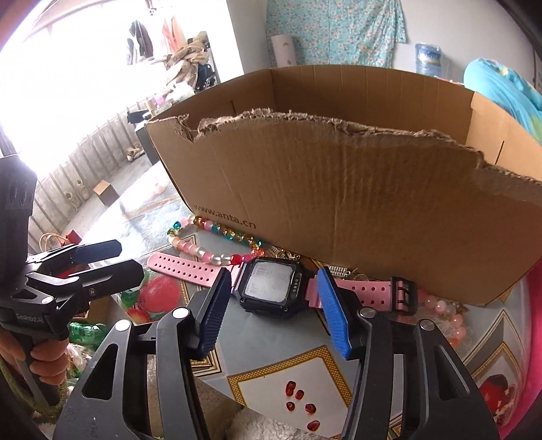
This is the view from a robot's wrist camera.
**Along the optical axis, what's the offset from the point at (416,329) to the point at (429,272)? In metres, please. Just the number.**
0.031

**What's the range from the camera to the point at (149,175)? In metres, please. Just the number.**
0.287

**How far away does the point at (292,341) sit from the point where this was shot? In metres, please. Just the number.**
0.111

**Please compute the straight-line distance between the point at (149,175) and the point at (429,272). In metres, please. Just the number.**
0.365

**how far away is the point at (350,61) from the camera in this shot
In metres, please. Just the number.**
1.413

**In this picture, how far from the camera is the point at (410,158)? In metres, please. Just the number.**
0.059

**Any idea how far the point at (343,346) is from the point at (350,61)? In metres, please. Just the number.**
2.151

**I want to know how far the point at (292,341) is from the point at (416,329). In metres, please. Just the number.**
0.073

